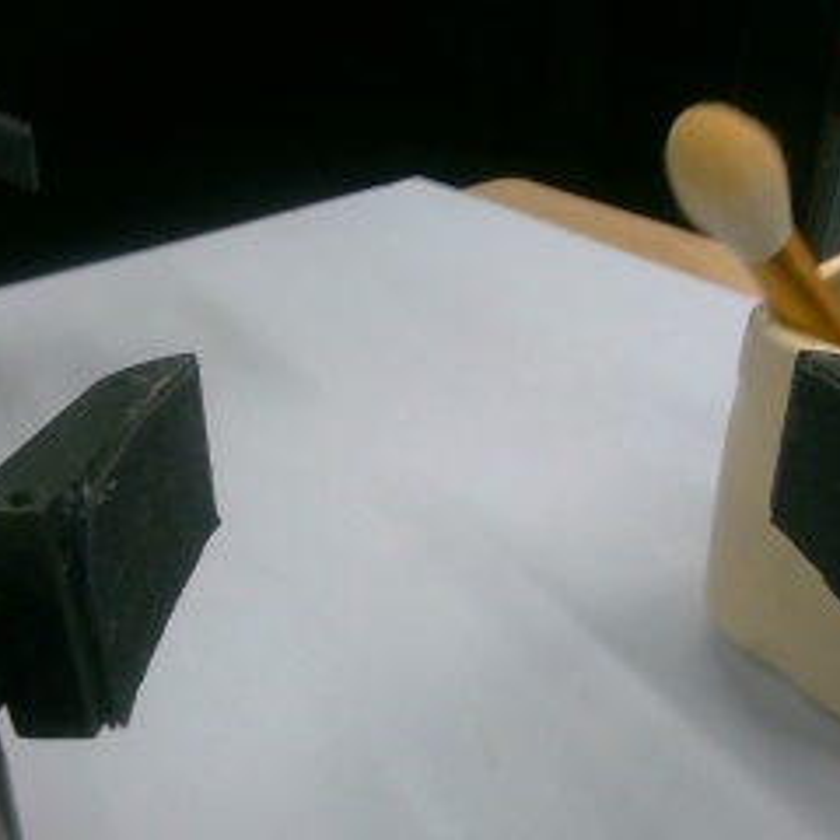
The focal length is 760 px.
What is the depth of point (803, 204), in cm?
141.9
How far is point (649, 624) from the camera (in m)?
0.249
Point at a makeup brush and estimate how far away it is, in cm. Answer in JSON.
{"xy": [726, 166], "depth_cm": 16.5}
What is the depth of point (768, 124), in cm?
135.7
